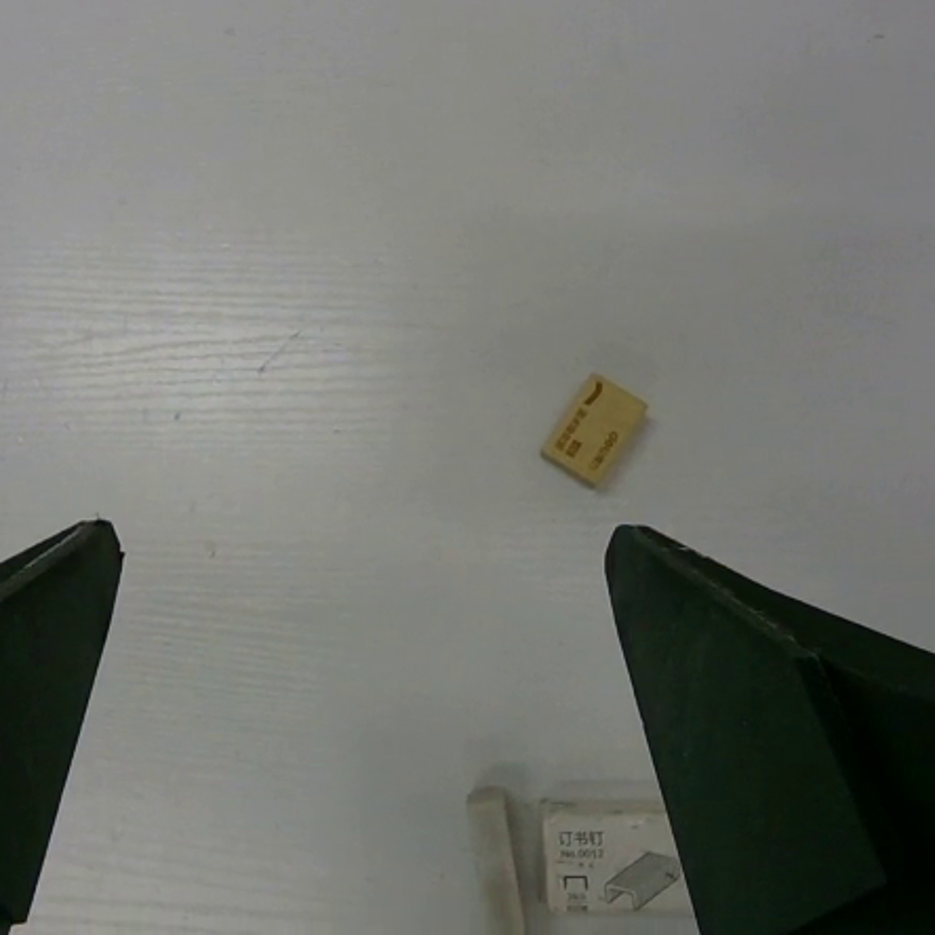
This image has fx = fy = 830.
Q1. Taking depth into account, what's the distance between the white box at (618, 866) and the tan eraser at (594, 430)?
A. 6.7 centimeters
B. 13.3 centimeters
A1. B

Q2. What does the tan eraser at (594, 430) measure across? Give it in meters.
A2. 0.024 meters.

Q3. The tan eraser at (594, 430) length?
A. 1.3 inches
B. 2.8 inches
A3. A

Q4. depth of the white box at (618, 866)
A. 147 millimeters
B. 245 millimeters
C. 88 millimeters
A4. B

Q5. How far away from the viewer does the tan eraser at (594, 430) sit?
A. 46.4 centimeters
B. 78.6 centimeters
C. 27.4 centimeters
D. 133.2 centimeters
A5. C

